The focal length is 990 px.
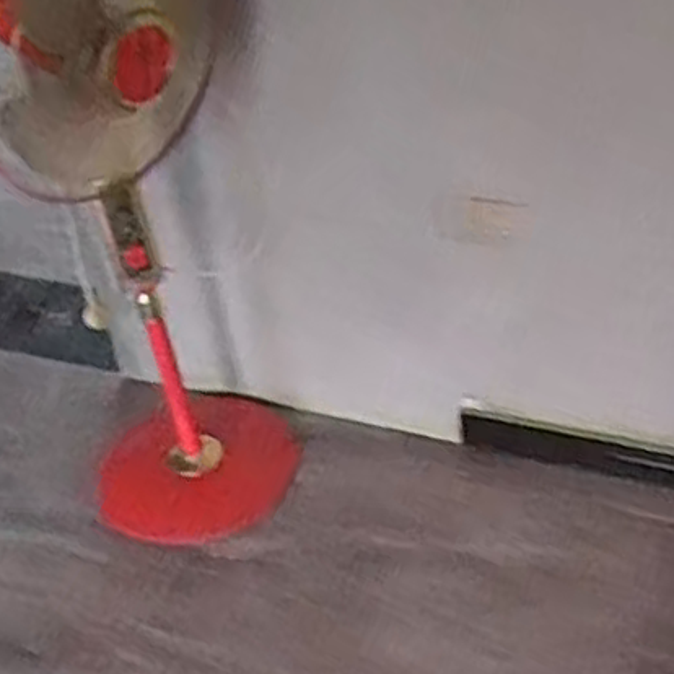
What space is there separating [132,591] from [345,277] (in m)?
0.680

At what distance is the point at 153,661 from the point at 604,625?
0.750m

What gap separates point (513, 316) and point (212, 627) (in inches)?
31.20

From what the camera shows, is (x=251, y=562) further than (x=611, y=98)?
Yes

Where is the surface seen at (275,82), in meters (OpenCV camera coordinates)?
(-0.097, -0.407, 1.581)

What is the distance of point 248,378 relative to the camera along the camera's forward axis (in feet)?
6.785

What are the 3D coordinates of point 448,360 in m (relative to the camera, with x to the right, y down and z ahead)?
(0.227, 0.048, 2.005)

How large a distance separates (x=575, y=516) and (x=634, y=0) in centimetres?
107.6

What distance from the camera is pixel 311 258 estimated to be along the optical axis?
6.083ft

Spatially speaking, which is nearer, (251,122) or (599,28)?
(599,28)

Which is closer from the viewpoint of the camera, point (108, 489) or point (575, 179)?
point (575, 179)

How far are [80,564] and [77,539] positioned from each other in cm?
6.9

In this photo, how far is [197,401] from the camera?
208.1cm

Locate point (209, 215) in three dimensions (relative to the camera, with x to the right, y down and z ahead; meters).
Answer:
(-0.229, -0.219, 1.796)

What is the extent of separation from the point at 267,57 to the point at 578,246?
625 millimetres

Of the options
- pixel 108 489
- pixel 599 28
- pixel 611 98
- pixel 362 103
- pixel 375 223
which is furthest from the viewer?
pixel 108 489

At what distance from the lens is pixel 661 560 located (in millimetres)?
1855

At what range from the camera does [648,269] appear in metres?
1.694

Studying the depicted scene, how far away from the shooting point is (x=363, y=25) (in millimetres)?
1437

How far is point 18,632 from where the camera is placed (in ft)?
5.713

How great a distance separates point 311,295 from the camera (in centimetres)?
191.7

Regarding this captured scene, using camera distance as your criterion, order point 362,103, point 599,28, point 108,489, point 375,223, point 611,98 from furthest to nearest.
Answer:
point 108,489 → point 375,223 → point 362,103 → point 611,98 → point 599,28

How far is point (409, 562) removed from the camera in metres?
1.810
